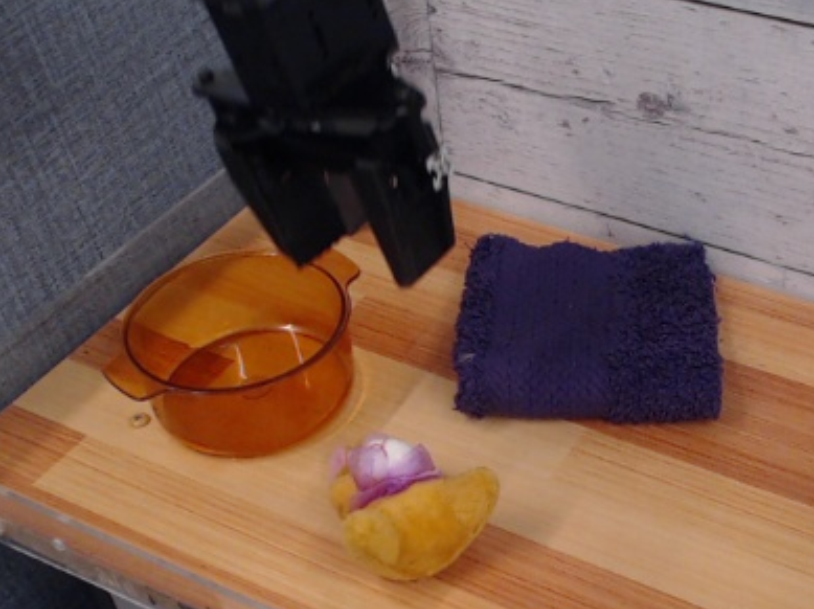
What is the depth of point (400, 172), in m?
0.394
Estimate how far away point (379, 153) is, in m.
0.391
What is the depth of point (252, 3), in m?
0.371
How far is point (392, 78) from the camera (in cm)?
39.4
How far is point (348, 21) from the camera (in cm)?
39.7
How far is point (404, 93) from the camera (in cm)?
38.4
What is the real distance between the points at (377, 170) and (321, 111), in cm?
2.6
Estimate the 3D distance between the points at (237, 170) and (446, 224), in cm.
7.5
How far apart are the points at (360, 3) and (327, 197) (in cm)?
8.1
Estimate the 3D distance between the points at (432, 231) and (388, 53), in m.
0.058
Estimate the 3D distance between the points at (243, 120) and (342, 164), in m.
0.044
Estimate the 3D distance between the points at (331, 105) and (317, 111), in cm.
0.5
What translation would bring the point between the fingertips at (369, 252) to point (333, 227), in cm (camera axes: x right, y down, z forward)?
-1.6, -1.2, 1.8
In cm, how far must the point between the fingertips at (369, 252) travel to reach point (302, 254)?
2.7
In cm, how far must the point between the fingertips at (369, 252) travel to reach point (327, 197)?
3.0
